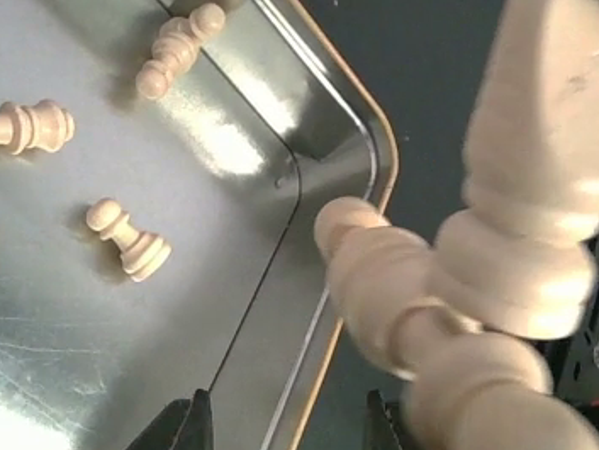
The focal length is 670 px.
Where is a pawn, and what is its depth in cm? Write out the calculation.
Pixel: (145, 250)
Edge pixels: (94, 204), (157, 268)
Apparent size = √((157 − 94)² + (268 − 204)²) = 90 px
True size ≈ 2.8 cm
Distance = focal length × true size ÷ apparent size = 670 × 2.8 ÷ 90 = 20.8 cm
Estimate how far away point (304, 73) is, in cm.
25.3
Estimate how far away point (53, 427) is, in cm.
19.3
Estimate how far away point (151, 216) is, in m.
0.234
